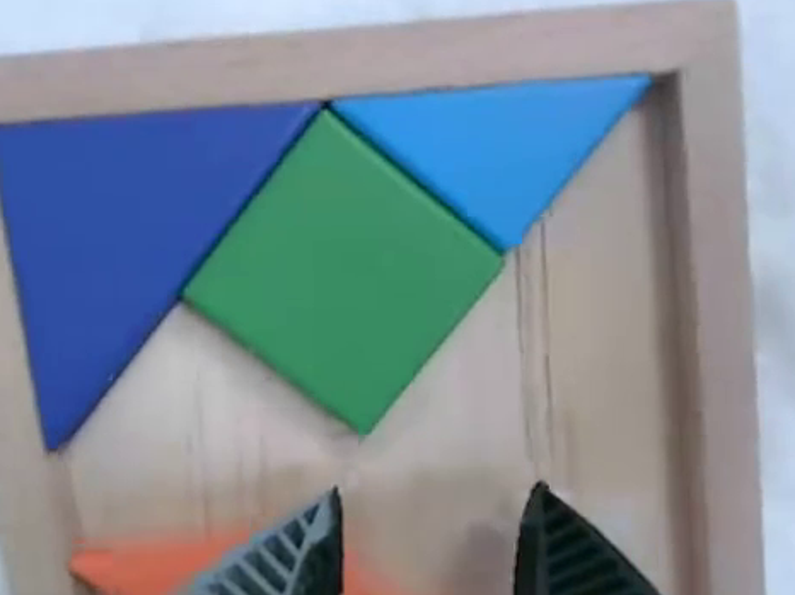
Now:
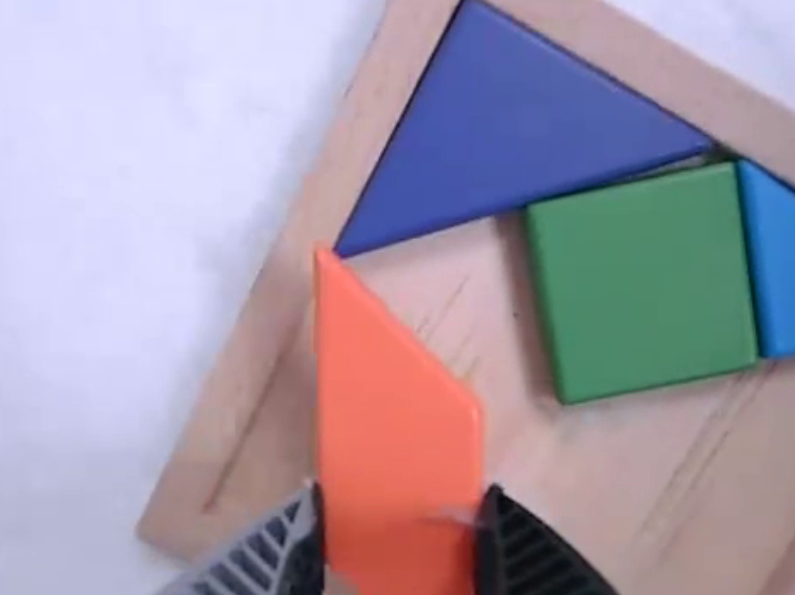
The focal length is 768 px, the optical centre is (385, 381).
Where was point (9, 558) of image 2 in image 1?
out of view
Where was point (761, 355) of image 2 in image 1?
moved
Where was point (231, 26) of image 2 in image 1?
out of view
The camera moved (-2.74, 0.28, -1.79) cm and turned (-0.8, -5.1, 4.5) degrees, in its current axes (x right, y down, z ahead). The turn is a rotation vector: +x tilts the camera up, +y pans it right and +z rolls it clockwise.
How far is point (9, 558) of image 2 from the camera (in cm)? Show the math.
Same point in image 1: out of view, so can't triangulate
Depth ≈ 15.7 cm
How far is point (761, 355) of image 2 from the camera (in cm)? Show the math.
Same point in image 1: it moved, so can't triangulate
Depth ≈ 14.1 cm
